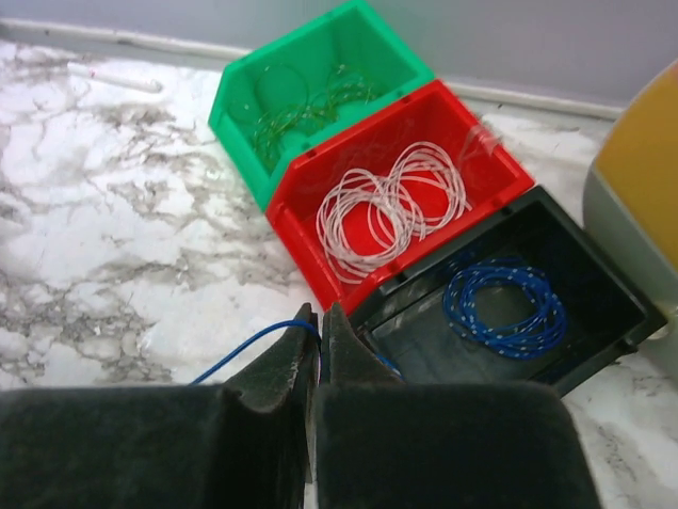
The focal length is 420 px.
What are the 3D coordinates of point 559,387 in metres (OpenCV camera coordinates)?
(0.134, 0.081, 0.249)

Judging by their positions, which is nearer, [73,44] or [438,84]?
[438,84]

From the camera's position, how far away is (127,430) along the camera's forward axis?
3.2 centimetres

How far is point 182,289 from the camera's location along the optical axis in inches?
15.09

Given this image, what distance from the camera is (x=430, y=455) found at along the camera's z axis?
0.099ft

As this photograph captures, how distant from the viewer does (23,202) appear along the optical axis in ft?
1.44

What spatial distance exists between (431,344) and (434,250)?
91 mm

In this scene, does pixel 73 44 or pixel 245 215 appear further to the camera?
pixel 73 44

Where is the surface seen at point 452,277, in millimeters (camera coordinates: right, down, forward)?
(94, 19, 346)

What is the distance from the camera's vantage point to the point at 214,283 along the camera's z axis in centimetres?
38.2

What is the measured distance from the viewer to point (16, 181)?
0.45 meters

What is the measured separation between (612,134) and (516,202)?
2.75 inches

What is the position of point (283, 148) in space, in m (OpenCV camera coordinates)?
(-0.056, -0.107, 0.424)

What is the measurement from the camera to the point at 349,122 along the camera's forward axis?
335 mm

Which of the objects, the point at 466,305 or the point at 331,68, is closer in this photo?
the point at 466,305

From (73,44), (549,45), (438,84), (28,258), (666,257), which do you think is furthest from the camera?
(73,44)

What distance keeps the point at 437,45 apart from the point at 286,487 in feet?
1.43

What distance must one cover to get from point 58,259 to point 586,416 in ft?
1.60

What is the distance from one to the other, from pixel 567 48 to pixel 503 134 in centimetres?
8.9

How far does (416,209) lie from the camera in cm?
37.9

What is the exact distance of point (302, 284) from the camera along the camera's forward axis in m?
0.37

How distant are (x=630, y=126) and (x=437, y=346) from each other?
20.1cm

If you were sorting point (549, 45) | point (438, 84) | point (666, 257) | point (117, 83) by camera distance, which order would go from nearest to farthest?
point (666, 257)
point (438, 84)
point (549, 45)
point (117, 83)
